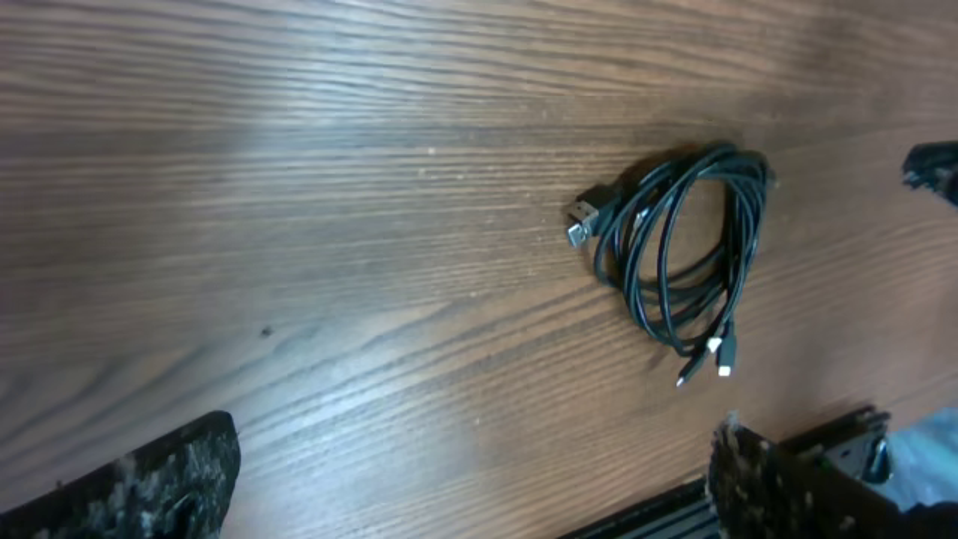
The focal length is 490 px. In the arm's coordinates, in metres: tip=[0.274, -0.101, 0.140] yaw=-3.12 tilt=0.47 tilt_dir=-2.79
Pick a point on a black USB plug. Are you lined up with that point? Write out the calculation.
Black USB plug: pixel (593, 208)
Where the gripper would land: (337, 250)
Error right in the image ≈ 0.135 m
Error up in the image ≈ 0.012 m
Image right, in the arm's axes = (cos(yaw), sin(yaw)) = (cos(-3.12), sin(-3.12)) = (-1.000, -0.022)
Image up, in the arm's axes = (-sin(yaw), cos(yaw)) = (0.022, -1.000)
Move = error right * image right + error up * image up = 0.135 * (-1.000, -0.022) + 0.012 * (0.022, -1.000) = (-0.135, -0.015) m
Target = tip + move = (0.274, -0.101) + (-0.135, -0.015) = (0.139, -0.116) m
Distance to move = sqrt((-0.135)^2 + (-0.015)^2) = 0.136 m
Lined up (within 0.02 m)? 0.136 >= 0.02, so no
